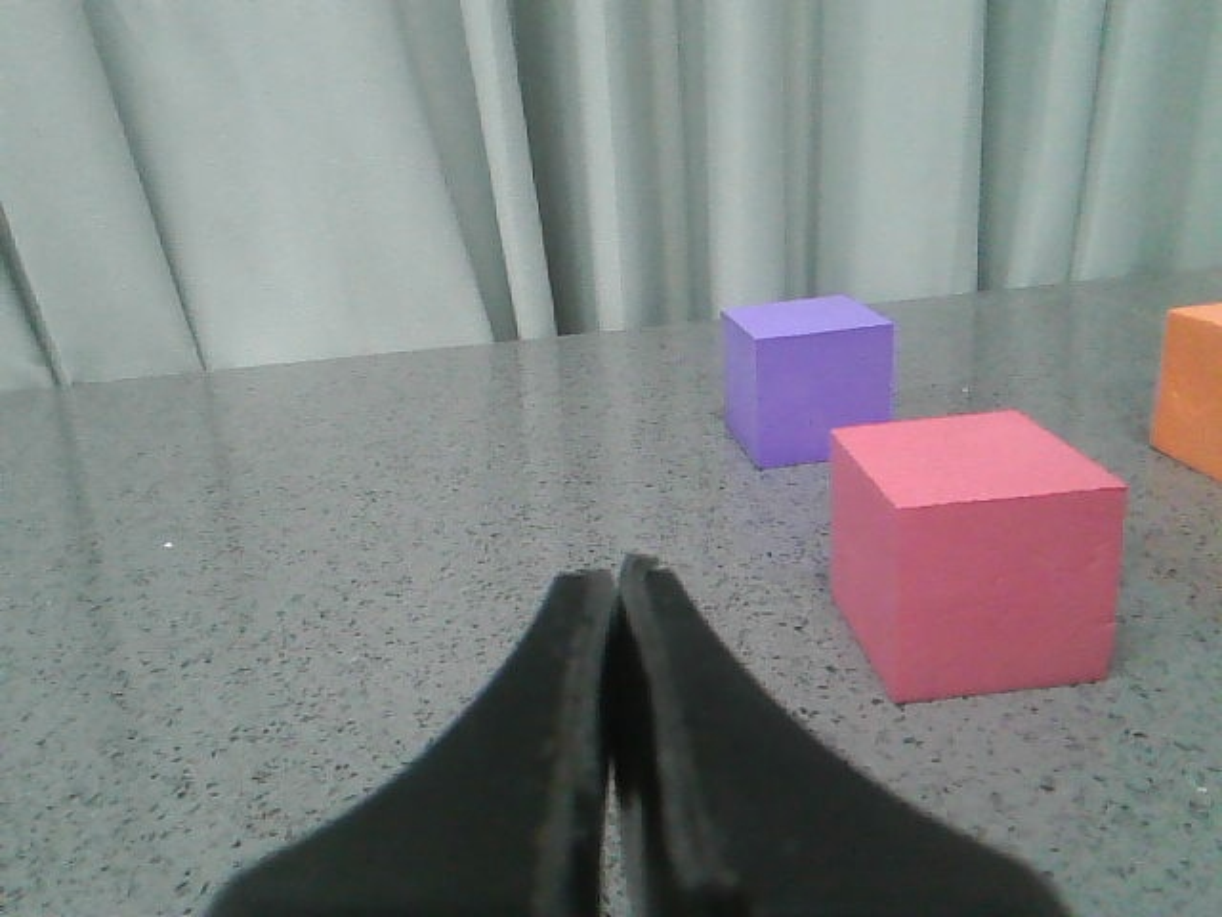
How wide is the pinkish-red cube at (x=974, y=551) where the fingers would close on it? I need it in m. About 0.083 metres, judging by the image.
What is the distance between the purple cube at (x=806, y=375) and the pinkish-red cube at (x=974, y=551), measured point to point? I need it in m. Somewhere around 0.165 metres.
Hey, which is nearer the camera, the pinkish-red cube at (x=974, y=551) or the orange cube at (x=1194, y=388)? The pinkish-red cube is nearer.
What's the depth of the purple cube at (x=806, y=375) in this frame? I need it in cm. Looks like 39.8 centimetres.
